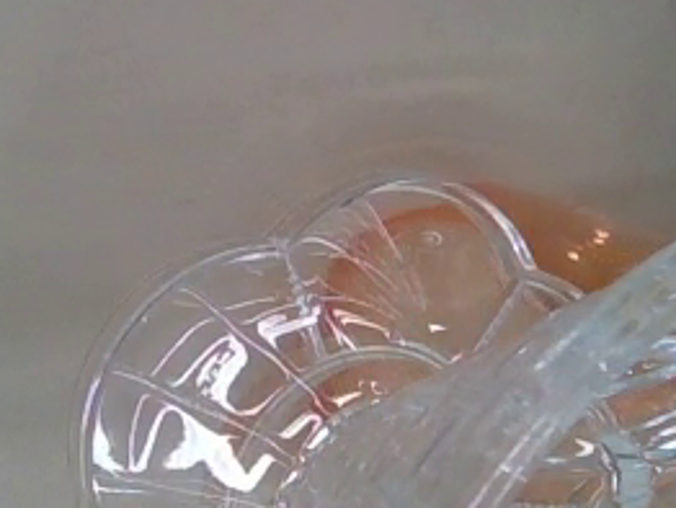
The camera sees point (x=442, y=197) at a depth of 27.6 centimeters.
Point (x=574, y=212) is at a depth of 30.0 centimeters.
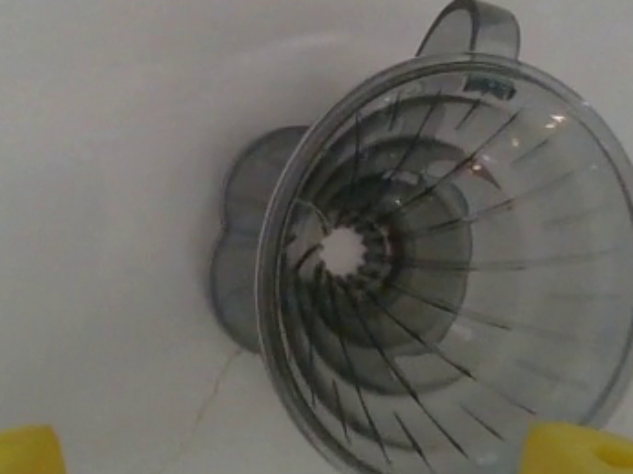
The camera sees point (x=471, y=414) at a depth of 19.3 centimeters.
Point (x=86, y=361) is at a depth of 22.0 centimeters.
